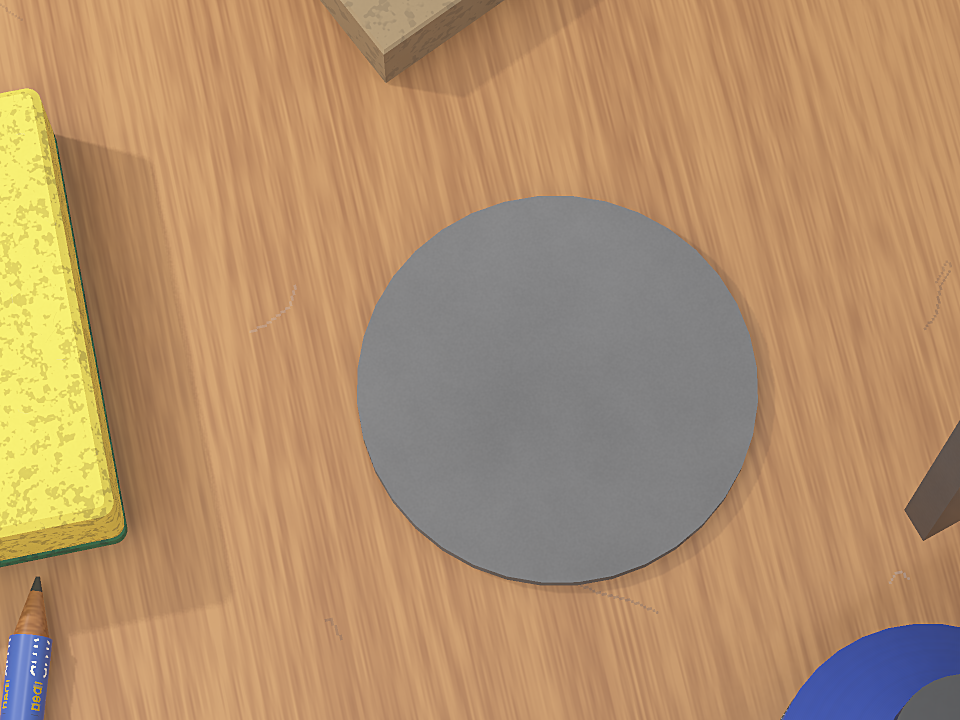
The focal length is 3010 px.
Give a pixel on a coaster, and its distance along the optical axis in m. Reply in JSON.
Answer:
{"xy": [557, 390], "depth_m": 0.759}

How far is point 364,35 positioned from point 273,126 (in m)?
0.035

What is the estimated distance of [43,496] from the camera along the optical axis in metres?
0.721

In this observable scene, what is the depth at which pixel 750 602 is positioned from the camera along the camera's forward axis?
0.749 meters

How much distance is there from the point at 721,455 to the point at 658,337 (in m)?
0.034

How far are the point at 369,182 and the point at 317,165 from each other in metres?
0.014

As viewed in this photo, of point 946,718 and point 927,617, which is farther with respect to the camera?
point 927,617

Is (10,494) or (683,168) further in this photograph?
(683,168)

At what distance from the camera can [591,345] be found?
762mm

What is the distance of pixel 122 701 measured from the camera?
29.20 inches

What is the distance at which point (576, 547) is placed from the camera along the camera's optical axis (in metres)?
0.748

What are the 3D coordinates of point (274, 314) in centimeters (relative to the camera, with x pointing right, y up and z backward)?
(-5.3, 1.2, -76.9)

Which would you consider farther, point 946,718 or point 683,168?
point 683,168

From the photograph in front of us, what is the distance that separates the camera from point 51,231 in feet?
2.426

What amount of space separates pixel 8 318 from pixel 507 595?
141 millimetres

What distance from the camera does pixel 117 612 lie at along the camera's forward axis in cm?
74.8

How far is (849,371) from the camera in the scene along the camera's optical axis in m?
0.765

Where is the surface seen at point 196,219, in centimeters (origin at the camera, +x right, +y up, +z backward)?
(-7.3, 3.6, -77.6)
